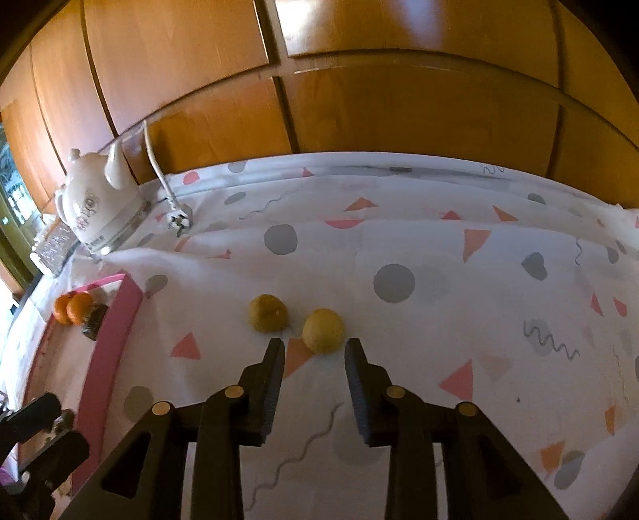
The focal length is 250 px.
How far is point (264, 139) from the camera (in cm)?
30.6
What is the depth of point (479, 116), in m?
0.202
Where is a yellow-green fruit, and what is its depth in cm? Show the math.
Position in the image: (322, 333)
Edges: (323, 308), (323, 354)
Apparent size = 354 − 308 = 46 px
True size ≈ 2.8 cm
Distance = focal length × true size / apparent size = 250 × 2.8 / 46 = 15.2 cm
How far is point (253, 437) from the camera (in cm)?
6.3
